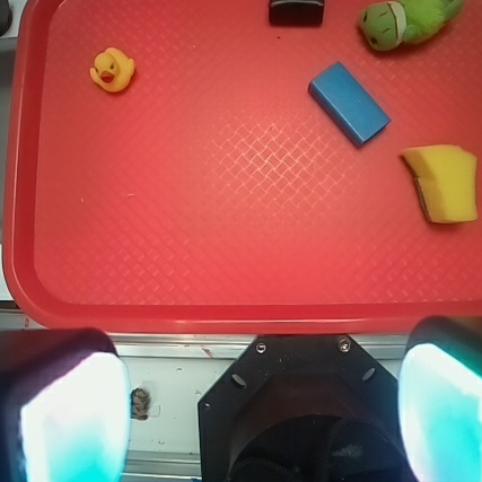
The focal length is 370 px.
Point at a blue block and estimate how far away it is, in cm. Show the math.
Position in the image: (349, 102)
Opposite edges: (321, 73), (375, 134)
Apparent size = √((375 − 321)² + (134 − 73)²) = 81 px
Physical size ≈ 6.1 cm
Distance from the camera = focal length × physical size / apparent size = 370 × 6.1 / 81 = 27.9 cm
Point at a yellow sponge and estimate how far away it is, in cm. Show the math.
Position in the image: (444, 184)
Opposite edges: (439, 145), (439, 224)
Apparent size = 224 − 145 = 79 px
Physical size ≈ 5.5 cm
Distance from the camera = focal length × physical size / apparent size = 370 × 5.5 / 79 = 25.8 cm
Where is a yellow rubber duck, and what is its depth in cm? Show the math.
Position in the image: (112, 68)
Opposite edges: (93, 61), (131, 79)
Apparent size = √((131 − 93)² + (79 − 61)²) = 42 px
Physical size ≈ 3.0 cm
Distance from the camera = focal length × physical size / apparent size = 370 × 3.0 / 42 = 26.4 cm
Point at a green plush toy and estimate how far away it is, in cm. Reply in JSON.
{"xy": [404, 17], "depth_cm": 26.2}
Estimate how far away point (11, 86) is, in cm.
31.0
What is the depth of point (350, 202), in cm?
28.6
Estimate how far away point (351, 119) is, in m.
0.274
